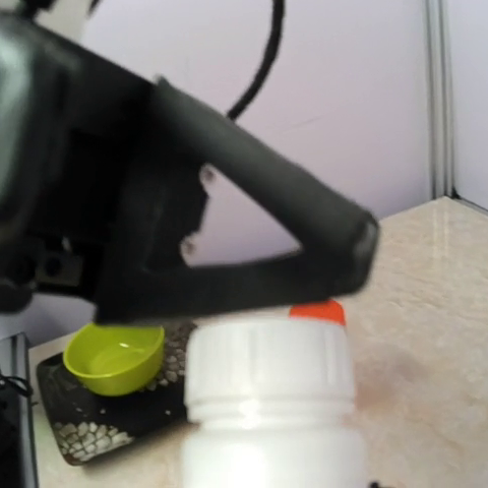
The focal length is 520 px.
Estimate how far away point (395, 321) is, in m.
0.598
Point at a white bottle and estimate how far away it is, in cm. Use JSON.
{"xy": [270, 390], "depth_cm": 7.6}
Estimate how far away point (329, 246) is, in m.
0.097
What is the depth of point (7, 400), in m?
0.557
